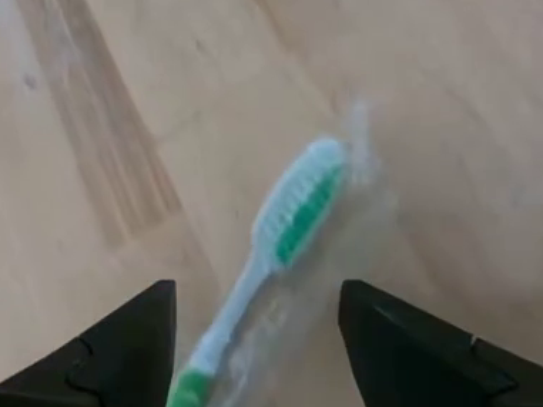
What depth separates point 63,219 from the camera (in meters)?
0.128

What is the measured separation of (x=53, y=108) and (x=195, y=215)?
2.25 inches

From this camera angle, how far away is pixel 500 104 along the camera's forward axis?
4.17 inches

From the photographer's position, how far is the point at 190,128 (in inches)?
4.78

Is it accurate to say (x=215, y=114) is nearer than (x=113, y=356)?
No

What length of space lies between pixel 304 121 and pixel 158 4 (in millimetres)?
54

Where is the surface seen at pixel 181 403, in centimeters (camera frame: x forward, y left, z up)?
(11.2, 2.3, -5.0)

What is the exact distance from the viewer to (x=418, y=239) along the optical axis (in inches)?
4.21

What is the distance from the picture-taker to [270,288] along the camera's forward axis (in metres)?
0.113

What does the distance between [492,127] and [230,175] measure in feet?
0.197

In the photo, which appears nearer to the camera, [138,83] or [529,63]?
[529,63]

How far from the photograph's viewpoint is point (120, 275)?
12.3cm

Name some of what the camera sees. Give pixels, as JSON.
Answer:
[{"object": "clear wrapper", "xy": [329, 262]}]

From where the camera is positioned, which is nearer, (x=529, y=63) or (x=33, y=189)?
(x=529, y=63)

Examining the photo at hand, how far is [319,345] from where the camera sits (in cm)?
11.0

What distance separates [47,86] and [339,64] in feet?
0.283

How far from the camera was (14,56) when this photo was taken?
0.449 ft

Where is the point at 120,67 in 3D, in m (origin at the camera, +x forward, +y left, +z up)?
(0.128, 0.043, 0.039)
